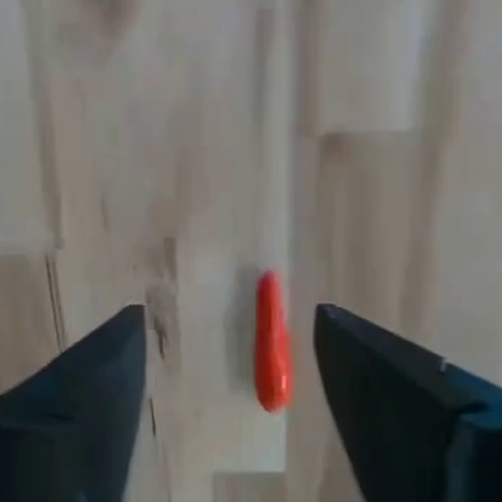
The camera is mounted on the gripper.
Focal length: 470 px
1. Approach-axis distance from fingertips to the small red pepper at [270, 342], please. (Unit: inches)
2.6 in or so.
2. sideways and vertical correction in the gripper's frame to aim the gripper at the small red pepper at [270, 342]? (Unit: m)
It's 0.019 m to the right and 0.046 m down.
